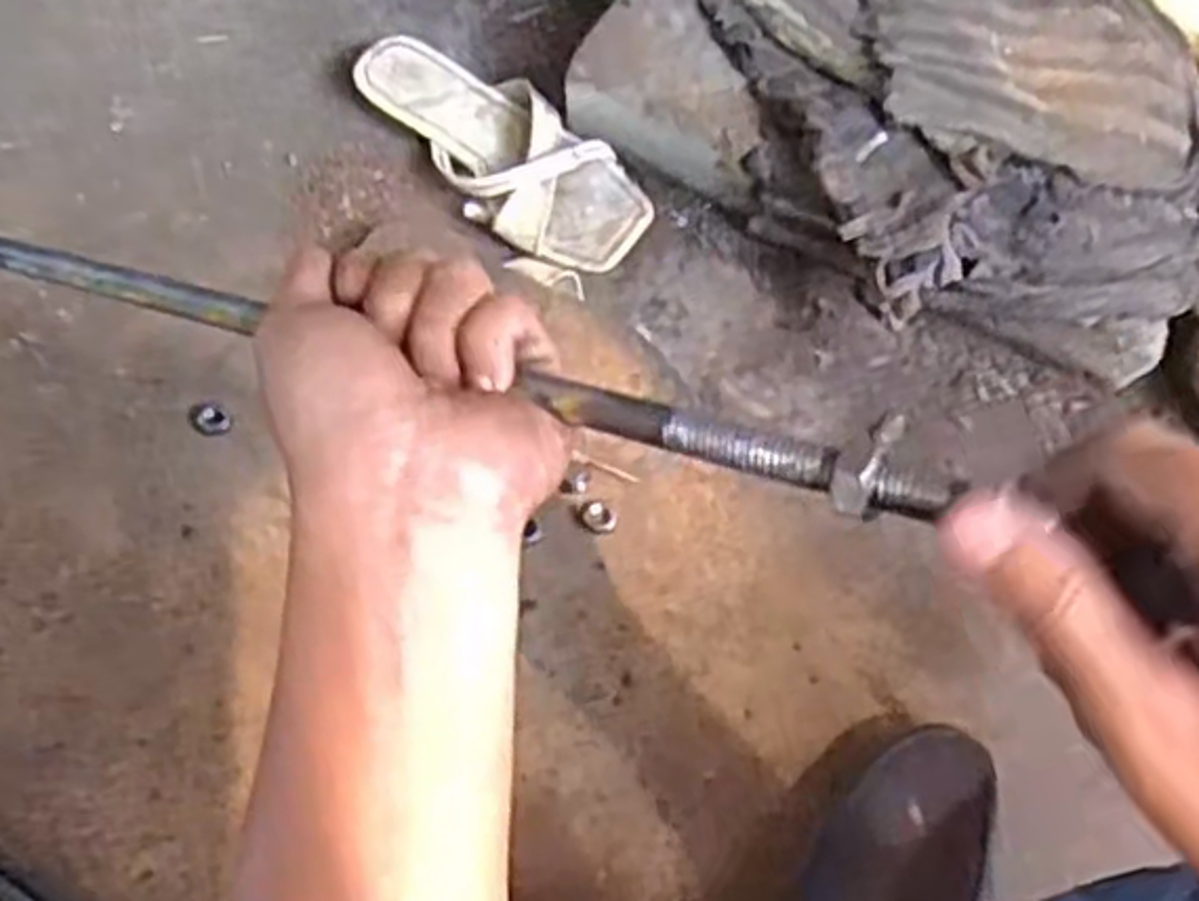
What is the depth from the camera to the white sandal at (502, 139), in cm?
87.6
